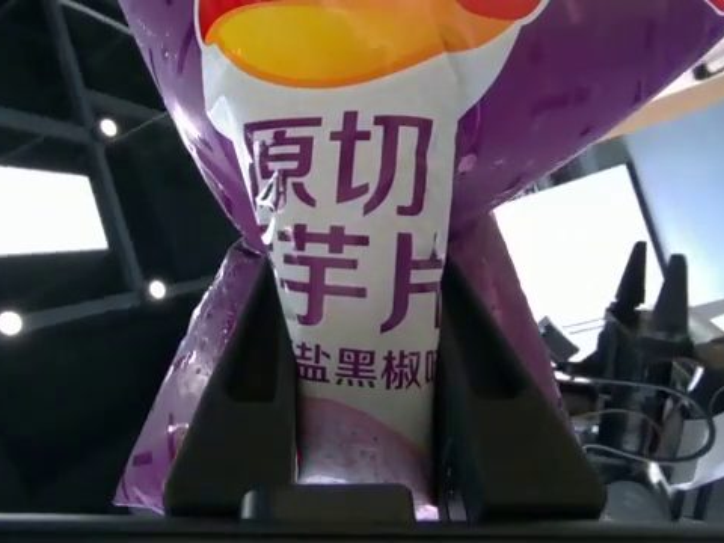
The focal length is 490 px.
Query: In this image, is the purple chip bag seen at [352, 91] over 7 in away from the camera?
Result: Nope.
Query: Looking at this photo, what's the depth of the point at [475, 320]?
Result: Approximately 3.6 in.
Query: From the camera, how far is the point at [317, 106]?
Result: That's 3.0 in.
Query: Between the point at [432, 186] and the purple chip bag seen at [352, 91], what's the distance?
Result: 0.8 in
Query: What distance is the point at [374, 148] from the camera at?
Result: It's roughly 3.0 in from the lens.
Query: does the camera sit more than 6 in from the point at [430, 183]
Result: Nope.
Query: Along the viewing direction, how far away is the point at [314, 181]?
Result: The depth is 3.1 in.
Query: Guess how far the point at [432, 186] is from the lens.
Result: Close to 3.1 in.
